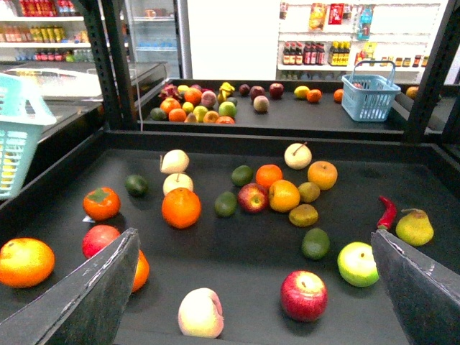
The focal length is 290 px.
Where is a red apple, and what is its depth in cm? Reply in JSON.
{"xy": [304, 291], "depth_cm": 49.5}
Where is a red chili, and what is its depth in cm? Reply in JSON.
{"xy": [385, 222], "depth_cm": 73.4}
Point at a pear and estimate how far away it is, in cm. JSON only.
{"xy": [414, 229], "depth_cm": 67.0}
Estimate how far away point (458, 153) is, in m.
1.000
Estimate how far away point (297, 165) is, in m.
0.992
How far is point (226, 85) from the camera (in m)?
1.845
